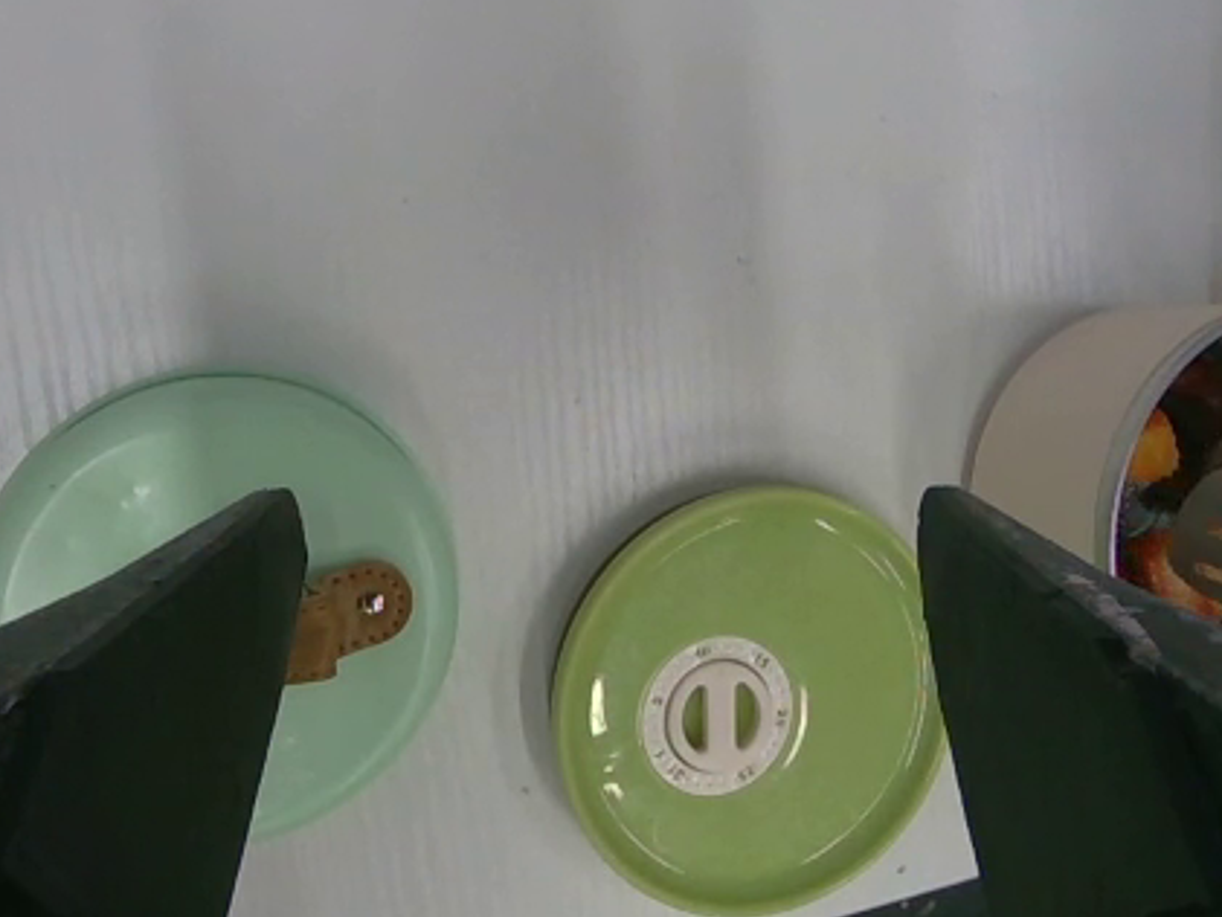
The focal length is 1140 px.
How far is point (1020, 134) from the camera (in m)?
0.329
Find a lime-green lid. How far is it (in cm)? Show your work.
Location: (741, 692)
Edges: (711, 498), (777, 910)
Span in the image = sqrt((777 - 711)^2 + (910 - 498)^2) = 417 px
Actual span: about 11.4 cm
Depth = focal length * actual span / span in the image = 1140 * 11.4 / 417 = 31.2 cm
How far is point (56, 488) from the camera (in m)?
0.237
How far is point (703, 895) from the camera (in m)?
0.297
